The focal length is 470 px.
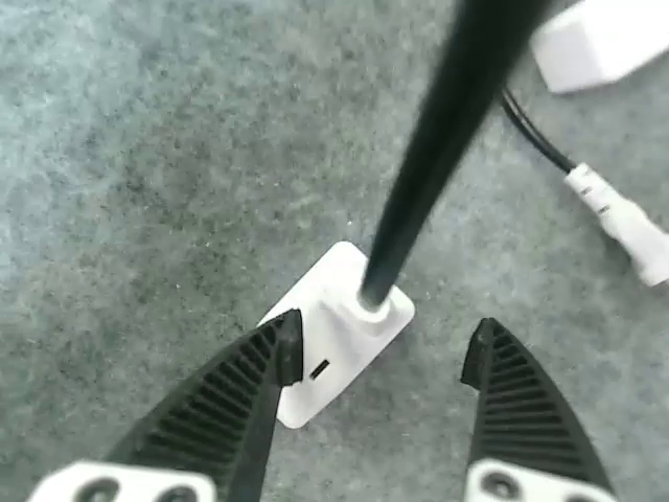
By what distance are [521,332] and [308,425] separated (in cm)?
7.4

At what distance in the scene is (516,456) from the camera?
0.081 m

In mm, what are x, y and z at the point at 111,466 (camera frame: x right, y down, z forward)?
(-34, 34, 74)

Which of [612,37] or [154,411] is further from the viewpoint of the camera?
[612,37]

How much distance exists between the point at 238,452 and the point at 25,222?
0.118 m

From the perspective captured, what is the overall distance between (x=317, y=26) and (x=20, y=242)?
0.119 meters

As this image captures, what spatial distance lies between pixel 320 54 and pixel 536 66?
2.69 inches

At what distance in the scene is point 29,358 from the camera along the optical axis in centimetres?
15.6

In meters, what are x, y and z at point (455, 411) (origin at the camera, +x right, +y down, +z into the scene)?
(0.040, 0.053, 0.153)

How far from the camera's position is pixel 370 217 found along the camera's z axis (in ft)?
0.501

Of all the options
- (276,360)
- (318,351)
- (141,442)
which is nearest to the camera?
(141,442)

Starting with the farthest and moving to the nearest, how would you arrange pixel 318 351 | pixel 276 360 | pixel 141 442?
pixel 318 351 → pixel 276 360 → pixel 141 442

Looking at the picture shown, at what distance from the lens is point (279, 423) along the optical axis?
15.4 centimetres

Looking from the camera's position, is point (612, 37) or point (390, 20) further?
point (390, 20)

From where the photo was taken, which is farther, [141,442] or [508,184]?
[508,184]

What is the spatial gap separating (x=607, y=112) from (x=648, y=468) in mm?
114

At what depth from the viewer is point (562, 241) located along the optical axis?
0.151 metres

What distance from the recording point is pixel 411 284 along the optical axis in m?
0.152

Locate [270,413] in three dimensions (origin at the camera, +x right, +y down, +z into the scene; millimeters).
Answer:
(-13, 37, 106)

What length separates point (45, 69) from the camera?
0.155 metres

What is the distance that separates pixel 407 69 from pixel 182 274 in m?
0.098

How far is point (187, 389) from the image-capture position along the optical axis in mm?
97

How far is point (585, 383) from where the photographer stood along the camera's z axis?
151mm
